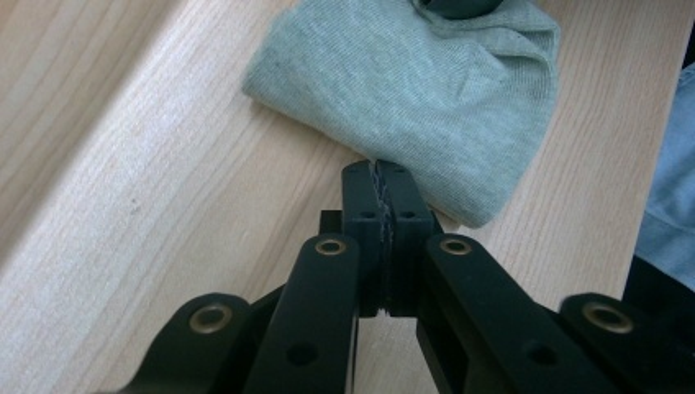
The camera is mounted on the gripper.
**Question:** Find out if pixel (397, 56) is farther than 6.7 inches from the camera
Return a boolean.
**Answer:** False

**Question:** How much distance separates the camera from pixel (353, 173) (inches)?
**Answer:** Approximately 3.7 inches

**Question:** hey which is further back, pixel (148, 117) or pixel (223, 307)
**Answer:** Pixel (148, 117)

